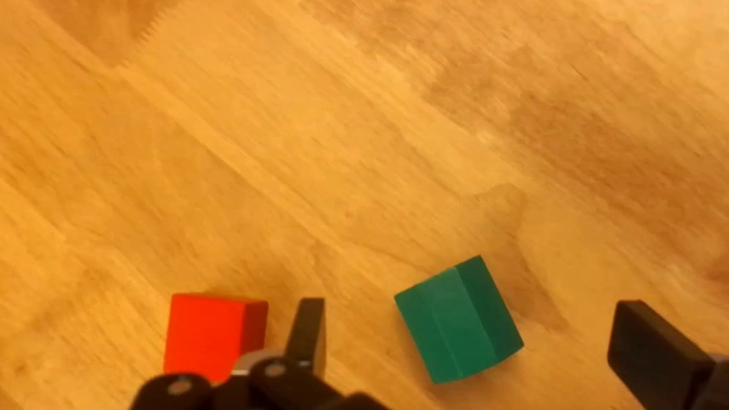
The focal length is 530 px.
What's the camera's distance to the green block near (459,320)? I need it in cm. around 19.3 centimeters
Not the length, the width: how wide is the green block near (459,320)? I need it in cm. around 3.7 centimeters
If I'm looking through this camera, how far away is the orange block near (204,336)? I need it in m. around 0.217 meters
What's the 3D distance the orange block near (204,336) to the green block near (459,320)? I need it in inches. around 4.1 inches
